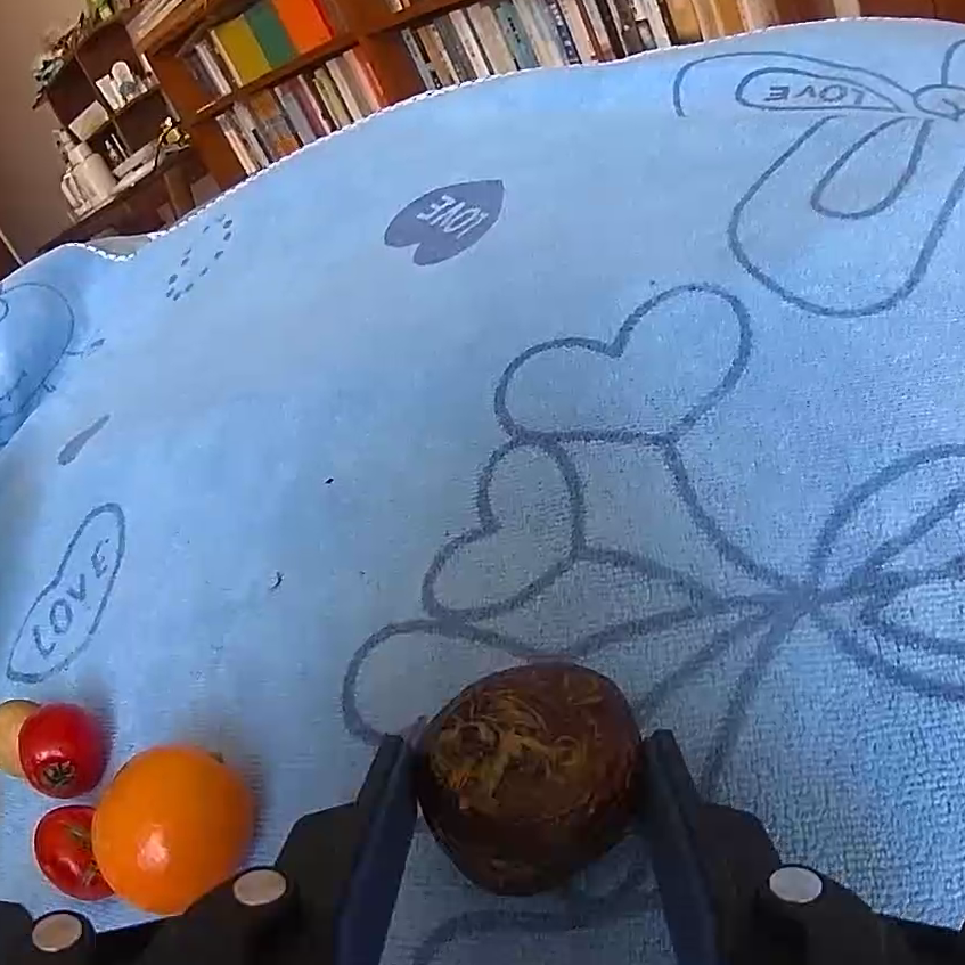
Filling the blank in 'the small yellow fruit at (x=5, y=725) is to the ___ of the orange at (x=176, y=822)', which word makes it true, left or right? Left.
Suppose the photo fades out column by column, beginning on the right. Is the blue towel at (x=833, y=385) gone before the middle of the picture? Yes.
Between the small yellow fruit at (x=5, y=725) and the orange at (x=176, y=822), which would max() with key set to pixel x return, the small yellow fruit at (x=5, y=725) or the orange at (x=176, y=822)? The orange.
